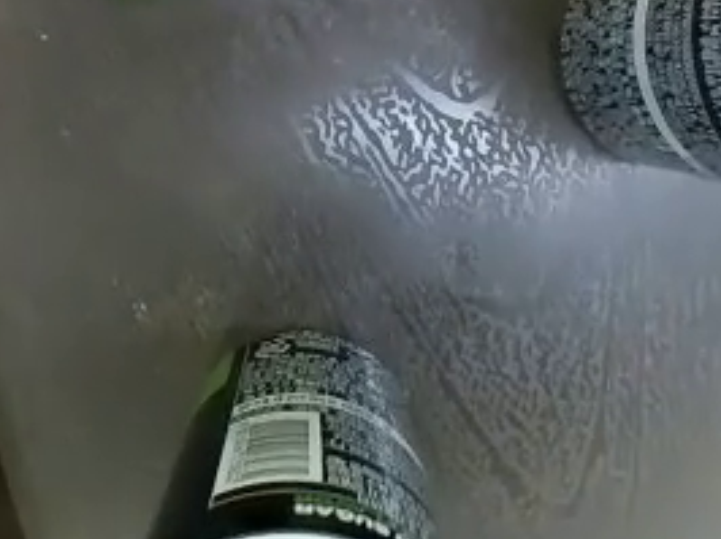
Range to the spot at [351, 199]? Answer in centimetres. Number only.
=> 23.2
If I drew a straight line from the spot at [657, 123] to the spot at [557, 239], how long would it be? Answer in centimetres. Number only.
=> 6.6
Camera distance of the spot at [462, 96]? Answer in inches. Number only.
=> 9.0
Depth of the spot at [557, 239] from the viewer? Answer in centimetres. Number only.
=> 23.8
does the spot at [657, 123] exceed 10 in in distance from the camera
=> Nope
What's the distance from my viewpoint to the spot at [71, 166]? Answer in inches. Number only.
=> 8.9
